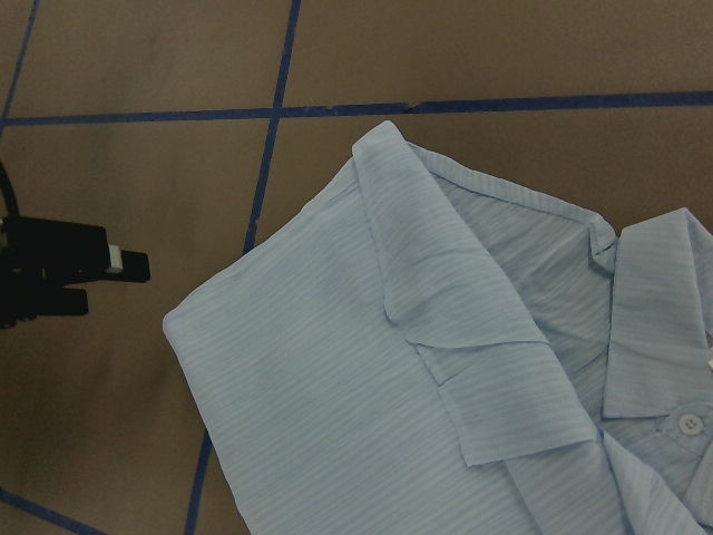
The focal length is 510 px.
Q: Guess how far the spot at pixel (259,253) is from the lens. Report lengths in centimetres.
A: Roughly 44.2 cm.
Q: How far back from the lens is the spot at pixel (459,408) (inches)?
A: Roughly 13.9 in.
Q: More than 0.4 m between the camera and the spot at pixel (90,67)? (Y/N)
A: Y.
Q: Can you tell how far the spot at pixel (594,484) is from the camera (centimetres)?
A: Roughly 31.4 cm.
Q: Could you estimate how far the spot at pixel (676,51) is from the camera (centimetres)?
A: Roughly 34.9 cm.
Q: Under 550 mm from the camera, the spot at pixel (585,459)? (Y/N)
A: Y.
